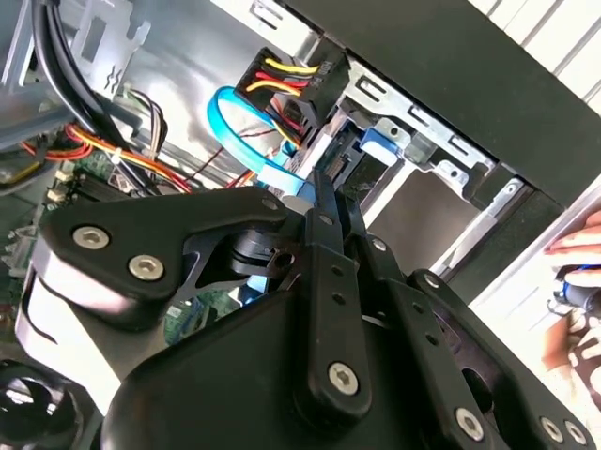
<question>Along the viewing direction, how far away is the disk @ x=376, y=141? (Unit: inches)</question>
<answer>6 in.</answer>
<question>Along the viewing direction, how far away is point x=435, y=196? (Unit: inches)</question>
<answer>10 in.</answer>
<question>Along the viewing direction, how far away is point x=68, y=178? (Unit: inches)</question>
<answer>12 in.</answer>
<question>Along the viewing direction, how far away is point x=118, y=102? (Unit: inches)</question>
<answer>12 in.</answer>
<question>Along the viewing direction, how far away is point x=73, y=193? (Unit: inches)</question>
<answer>12 in.</answer>
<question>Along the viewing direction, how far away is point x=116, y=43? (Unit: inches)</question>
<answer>9 in.</answer>
